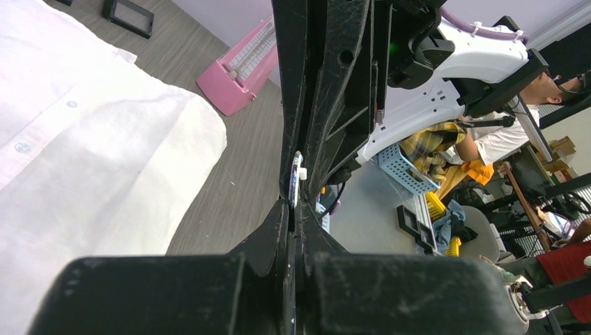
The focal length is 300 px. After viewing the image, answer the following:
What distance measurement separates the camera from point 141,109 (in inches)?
18.14

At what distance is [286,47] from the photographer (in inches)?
6.86

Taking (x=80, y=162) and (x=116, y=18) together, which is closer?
(x=80, y=162)

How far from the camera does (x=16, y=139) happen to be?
0.339m

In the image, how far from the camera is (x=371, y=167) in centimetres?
91.1

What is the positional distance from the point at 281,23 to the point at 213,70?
427 millimetres

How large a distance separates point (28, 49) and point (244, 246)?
0.493 metres

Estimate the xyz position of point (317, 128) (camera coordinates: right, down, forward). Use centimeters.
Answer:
(1.2, -2.1, 16.2)

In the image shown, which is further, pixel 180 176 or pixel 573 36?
pixel 573 36

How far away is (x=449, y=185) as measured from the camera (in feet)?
6.242

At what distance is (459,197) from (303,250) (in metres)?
3.413

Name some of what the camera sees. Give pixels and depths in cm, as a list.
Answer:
- brooch (295, 178): 14.7 cm

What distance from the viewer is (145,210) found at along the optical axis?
14.89 inches

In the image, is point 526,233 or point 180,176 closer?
point 180,176

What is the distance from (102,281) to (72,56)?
0.531 metres

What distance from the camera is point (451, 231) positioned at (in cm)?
147.1

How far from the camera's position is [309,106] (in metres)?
0.176

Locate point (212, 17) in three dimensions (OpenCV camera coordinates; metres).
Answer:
(-0.193, -0.352, 0.698)
